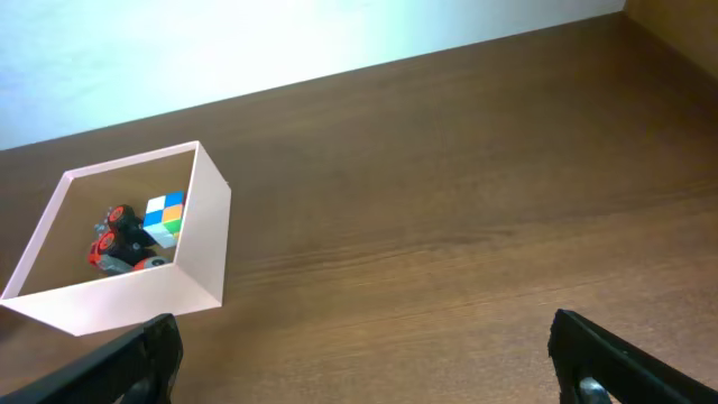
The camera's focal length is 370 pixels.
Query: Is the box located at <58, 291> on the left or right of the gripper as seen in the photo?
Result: Left.
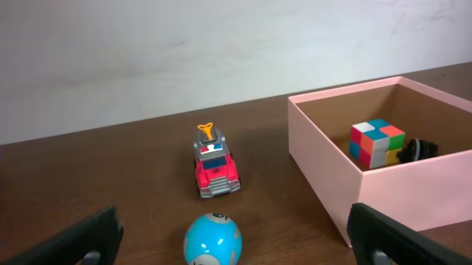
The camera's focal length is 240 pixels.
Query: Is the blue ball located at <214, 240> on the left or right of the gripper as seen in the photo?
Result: Left.
